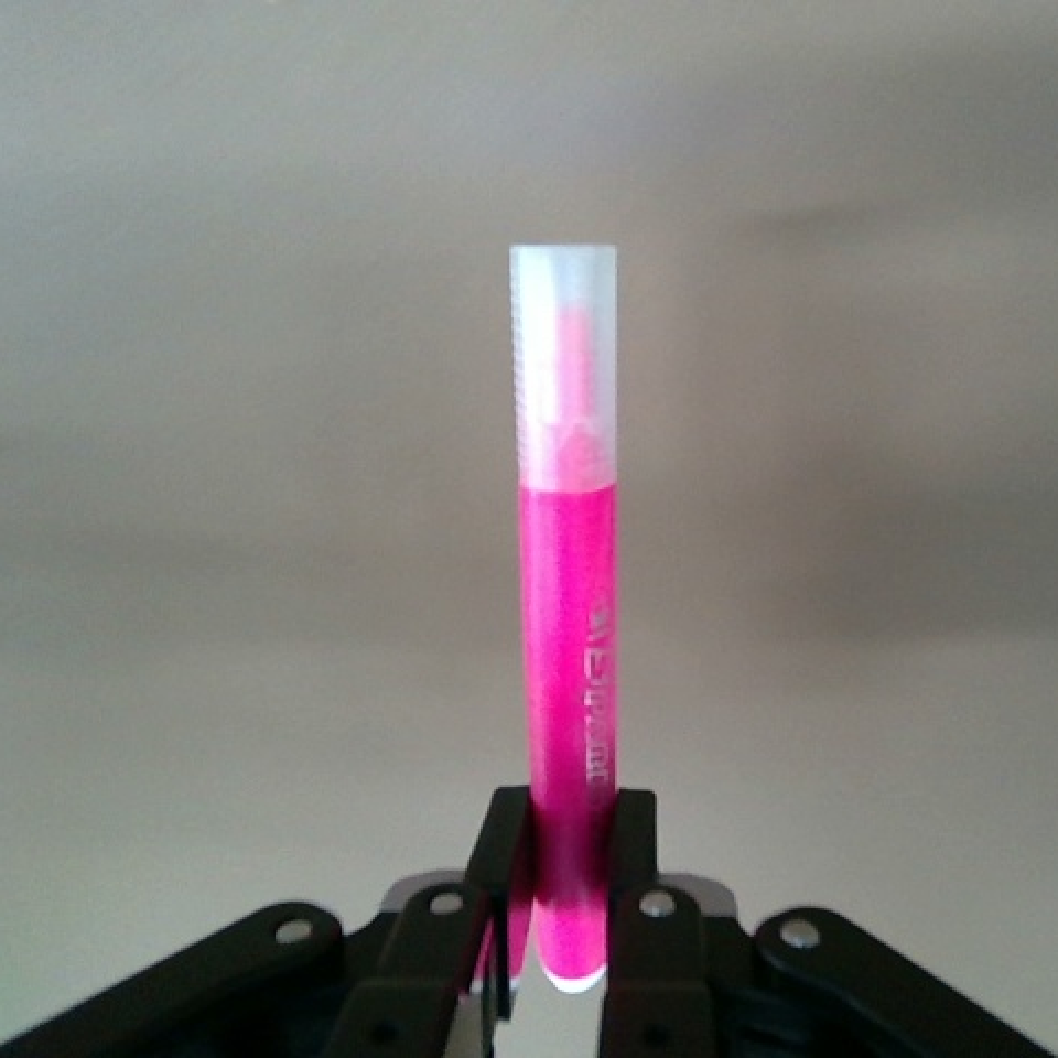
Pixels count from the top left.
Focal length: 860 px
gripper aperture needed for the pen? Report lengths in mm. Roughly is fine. 15 mm
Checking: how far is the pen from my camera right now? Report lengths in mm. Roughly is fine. 134 mm
